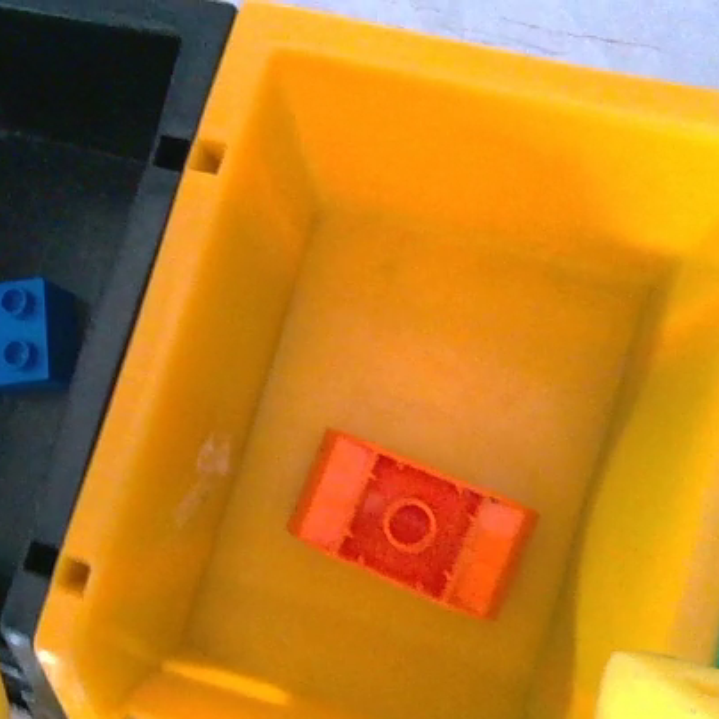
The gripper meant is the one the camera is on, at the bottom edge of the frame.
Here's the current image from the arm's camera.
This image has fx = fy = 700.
> how far in front of the tool tip is the blue lego at x=15, y=328, along the approach
1: 35 cm 2: 8 cm 3: 22 cm 4: 14 cm
4
> how far in front of the tool tip is the orange lego at x=445, y=538, along the approach
1: 12 cm 2: 8 cm
2
> Sideways adjustment for the blue lego at x=15, y=328?
1: 9 cm right 2: 9 cm left
2
> Operator question: is the orange lego at x=445, y=538 on the right of the gripper?
1: No 2: Yes
2
